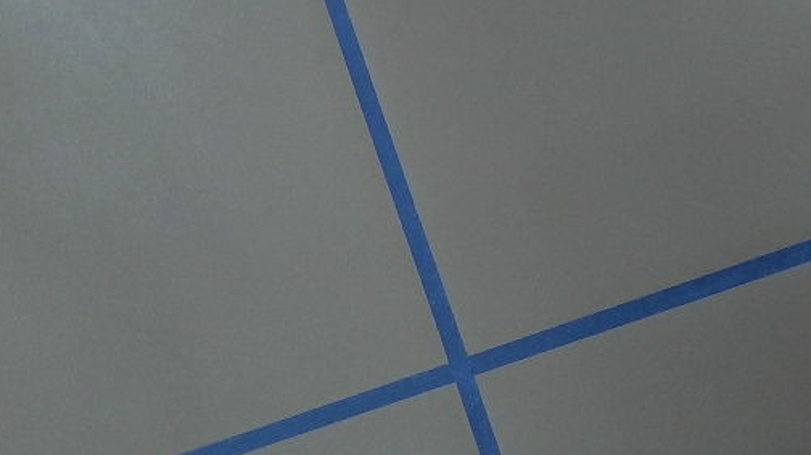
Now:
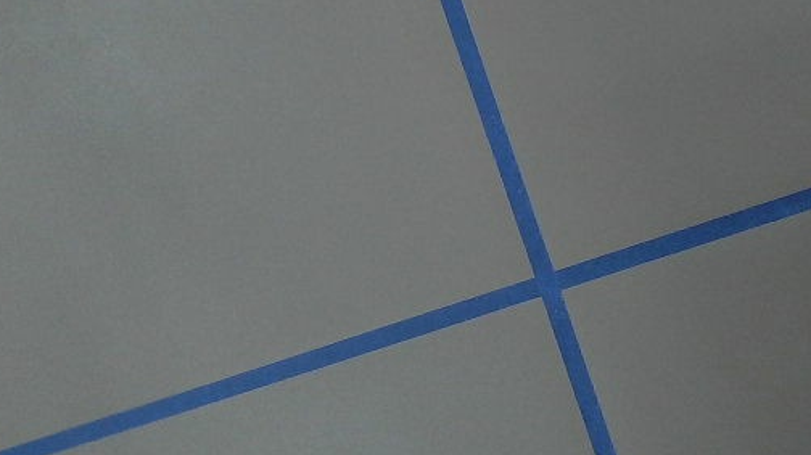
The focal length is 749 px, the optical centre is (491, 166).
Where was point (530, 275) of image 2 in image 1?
[443, 361]
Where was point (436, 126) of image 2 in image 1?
[353, 214]
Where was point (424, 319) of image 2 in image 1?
[341, 406]
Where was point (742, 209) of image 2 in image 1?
[651, 293]
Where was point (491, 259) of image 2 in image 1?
[406, 345]
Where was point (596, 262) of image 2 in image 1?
[508, 348]
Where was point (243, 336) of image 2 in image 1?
[168, 424]
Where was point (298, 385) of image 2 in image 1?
out of view
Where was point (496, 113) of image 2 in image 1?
[409, 200]
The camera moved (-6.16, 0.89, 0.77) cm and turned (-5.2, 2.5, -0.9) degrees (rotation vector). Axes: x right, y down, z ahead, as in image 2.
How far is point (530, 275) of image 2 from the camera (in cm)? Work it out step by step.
In image 1: (443, 361)
Lens distortion: small
With the camera's turn undone = (443, 361) rotated by (5.2, -2.5, 0.9) degrees = (409, 289)
Disparity in x = 409 − 530 = -121 px
Pixels from centre = 409 − 491 = -82 px
Depth = (focal length × move right − pixels from centre × move ahead) / disparity = (749 × (-6.16) − (-82) × 0.77) / (-121) = (-4613.84 − (-63.14)) / (-121) = -4550.7 / (-121) = 37.6 cm
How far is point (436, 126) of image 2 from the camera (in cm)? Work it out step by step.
In image 1: (353, 214)
Lens distortion: small
With the camera's turn undone = (353, 214) rotated by (5.2, -2.5, 0.9) degrees = (319, 144)
Disparity in x = 319 − 436 = -117 px
Pixels from centre = 319 − 491 = -172 px
Depth = (focal length × move right − pixels from centre × move ahead) / disparity = (749 × (-6.16) − (-172) × 0.77) / (-117) = (-4613.84 − (-132.44)) / (-117) = -4481.4 / (-117) = 38.3 cm
